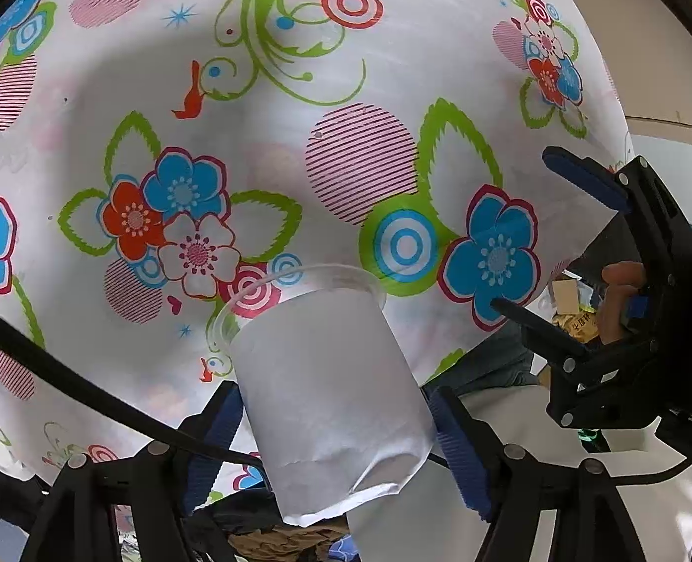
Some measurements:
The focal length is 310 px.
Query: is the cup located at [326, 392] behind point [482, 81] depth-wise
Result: no
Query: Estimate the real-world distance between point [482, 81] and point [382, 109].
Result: 7.0 centimetres
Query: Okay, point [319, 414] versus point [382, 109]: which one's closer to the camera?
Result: point [319, 414]
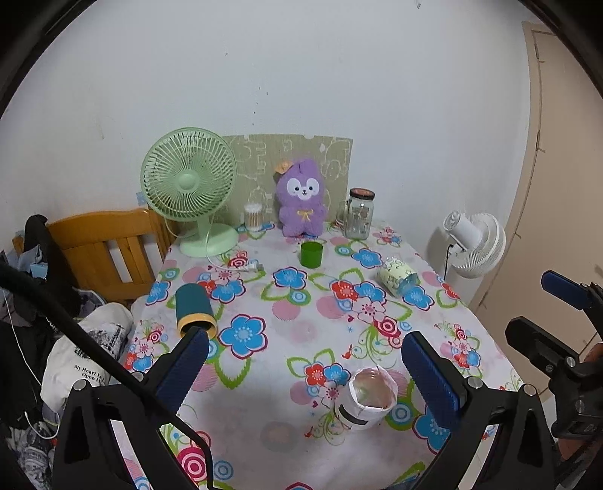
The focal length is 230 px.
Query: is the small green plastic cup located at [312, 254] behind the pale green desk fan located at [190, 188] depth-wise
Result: yes
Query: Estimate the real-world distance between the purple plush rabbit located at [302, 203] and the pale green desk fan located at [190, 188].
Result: 30.7 centimetres
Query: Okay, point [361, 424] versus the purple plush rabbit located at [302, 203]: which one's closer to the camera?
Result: point [361, 424]
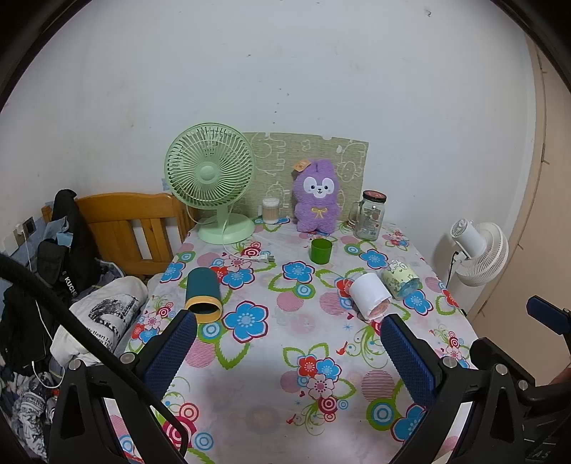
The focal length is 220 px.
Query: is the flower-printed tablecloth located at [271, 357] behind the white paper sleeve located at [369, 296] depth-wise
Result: no
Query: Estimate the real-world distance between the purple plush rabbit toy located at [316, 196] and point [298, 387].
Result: 49.9 centimetres
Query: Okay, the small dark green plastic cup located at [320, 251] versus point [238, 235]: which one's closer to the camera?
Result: the small dark green plastic cup located at [320, 251]
